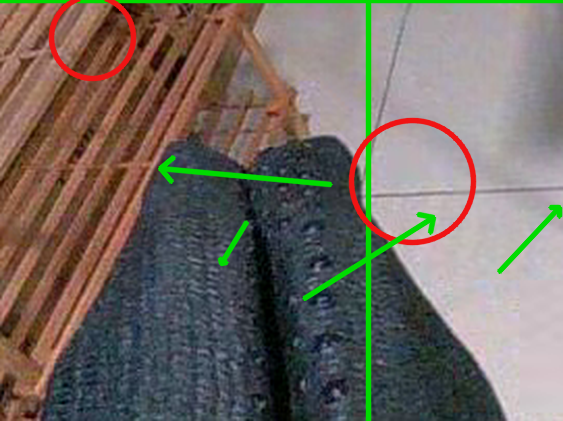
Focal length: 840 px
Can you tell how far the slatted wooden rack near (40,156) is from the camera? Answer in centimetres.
104.3
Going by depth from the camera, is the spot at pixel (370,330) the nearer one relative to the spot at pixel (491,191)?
yes
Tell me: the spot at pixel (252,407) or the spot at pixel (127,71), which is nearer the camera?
spot at pixel (252,407)
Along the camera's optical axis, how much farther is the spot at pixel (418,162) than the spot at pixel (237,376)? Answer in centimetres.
107.8
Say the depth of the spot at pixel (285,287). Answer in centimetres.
7.2
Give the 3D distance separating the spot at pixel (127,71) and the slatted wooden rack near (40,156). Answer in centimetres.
19.0
